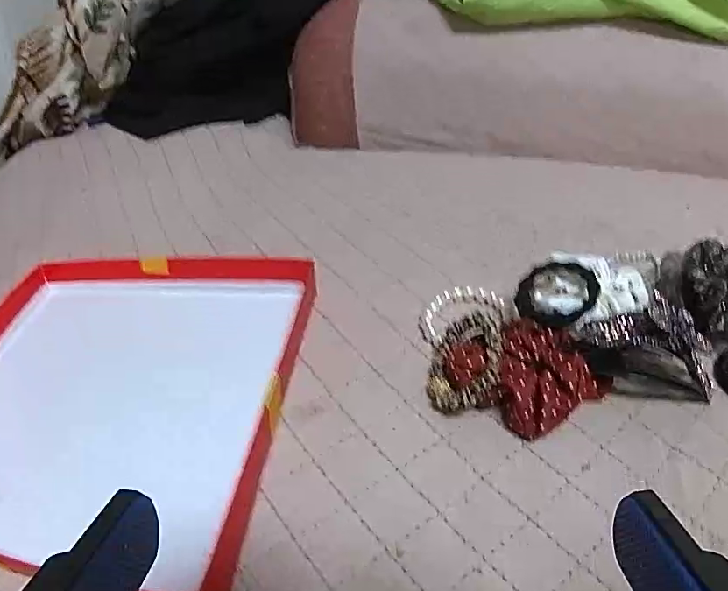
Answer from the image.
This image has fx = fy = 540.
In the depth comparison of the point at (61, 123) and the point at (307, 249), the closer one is the point at (307, 249).
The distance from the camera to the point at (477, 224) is forty-eight centimetres.
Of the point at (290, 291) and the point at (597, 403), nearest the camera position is the point at (597, 403).
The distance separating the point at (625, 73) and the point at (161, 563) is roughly sixty-eight centimetres.
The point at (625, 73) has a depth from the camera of fifty-seven centimetres.
